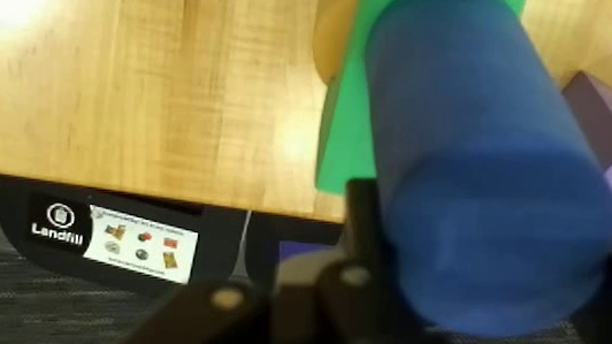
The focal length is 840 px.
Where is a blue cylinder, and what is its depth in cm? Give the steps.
Pixel: (491, 183)
Edges: (378, 187), (578, 129)
Size in the image = sqrt((578 - 378)**2 + (187 - 129)**2) = 208 px
Real size ~ 3.5 cm
Distance = focal length * real size / size in the image = 840 * 3.5 / 208 = 14.1 cm
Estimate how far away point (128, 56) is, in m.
0.410
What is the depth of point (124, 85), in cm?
41.6
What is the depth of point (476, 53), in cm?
16.1
